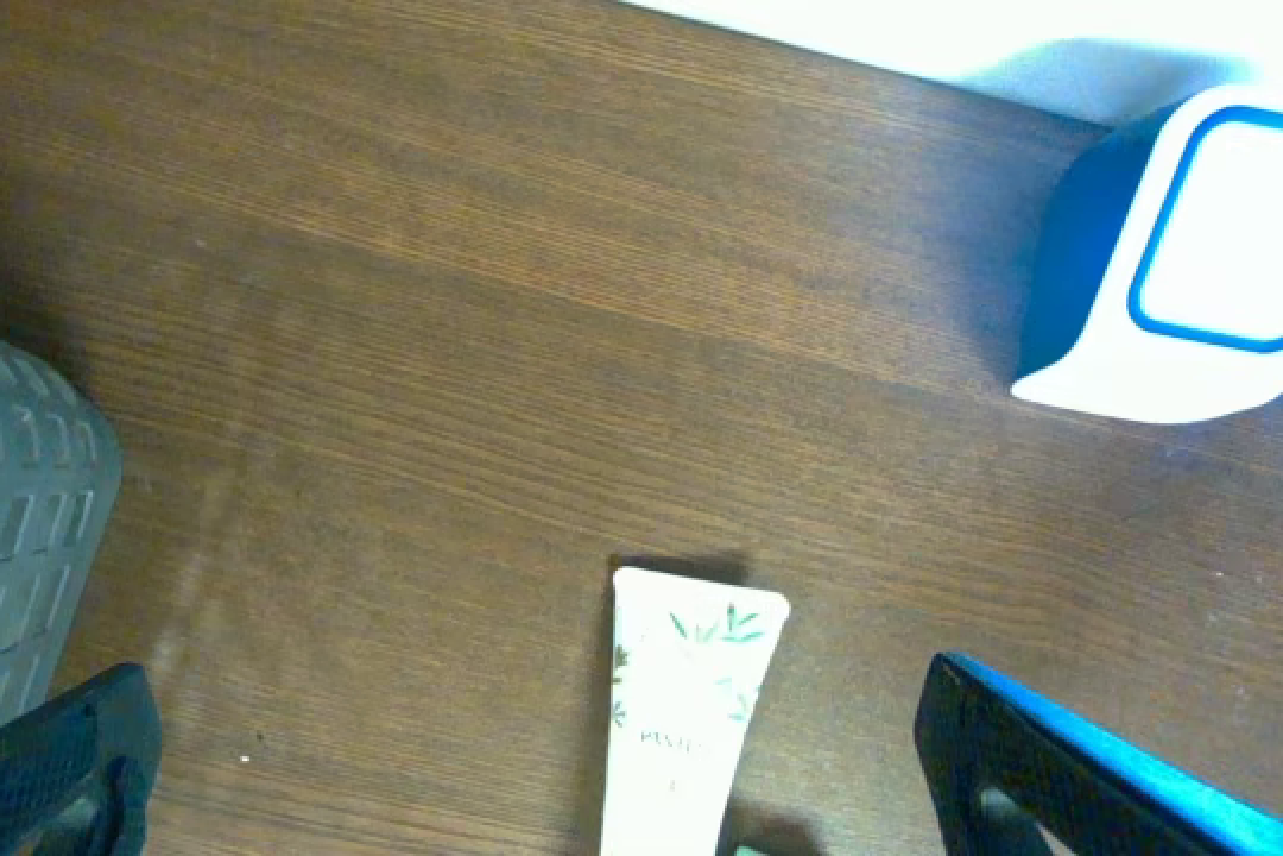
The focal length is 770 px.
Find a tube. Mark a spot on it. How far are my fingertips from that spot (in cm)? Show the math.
Where the fingertips would meet: pixel (536, 703), depth ≈ 9.5 cm
Tube: pixel (697, 628), depth ≈ 33.4 cm
Forward = object depth - fingertip depth = 33.4 - 9.5 = 23.9 cm
Right of the fingertips ≈ 6.7 cm
Down from the fingertips ≈ 5.2 cm
Total distance = √(forward² + right² + down²) = √(23.9² + 6.7² + 5.2²) = 25.4 cm
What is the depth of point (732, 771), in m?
0.336
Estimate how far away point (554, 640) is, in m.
0.355
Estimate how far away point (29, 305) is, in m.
0.358
